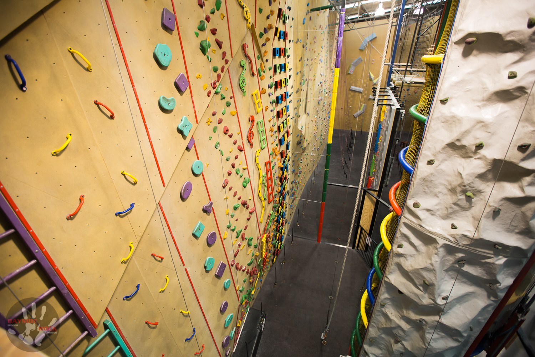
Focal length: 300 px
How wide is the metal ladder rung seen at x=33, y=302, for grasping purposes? ~0.03 meters
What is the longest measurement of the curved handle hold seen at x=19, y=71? ~0.29 meters
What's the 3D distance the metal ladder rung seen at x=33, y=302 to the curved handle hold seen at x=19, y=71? ~1.79 meters
